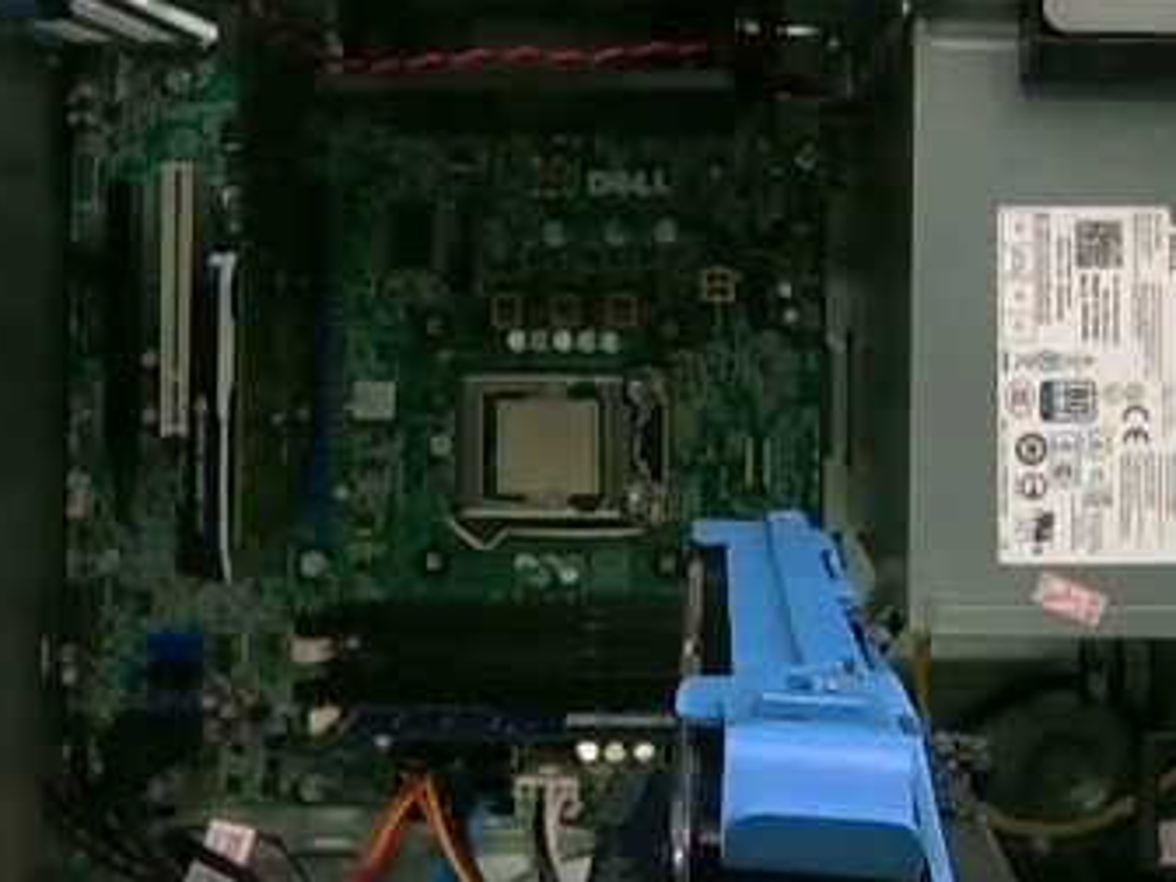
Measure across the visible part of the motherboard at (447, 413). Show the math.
Physical size: about 24.2 cm
Edges: (71, 409), (823, 418)
Size in the image = sqrt((823 - 71)^2 + (418 - 409)^2) = 752 px
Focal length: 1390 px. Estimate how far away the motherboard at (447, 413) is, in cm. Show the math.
Depth = focal length * physical size / size in the image = 1390 * 24.2 / 752 = 44.7 cm
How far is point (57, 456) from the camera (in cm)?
44.0
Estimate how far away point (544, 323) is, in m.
0.441
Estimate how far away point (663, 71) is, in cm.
30.0
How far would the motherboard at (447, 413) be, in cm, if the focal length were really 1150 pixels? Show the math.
Depth = focal length * physical size / size in the image = 1150 * 24.2 / 752 = 37.0 cm
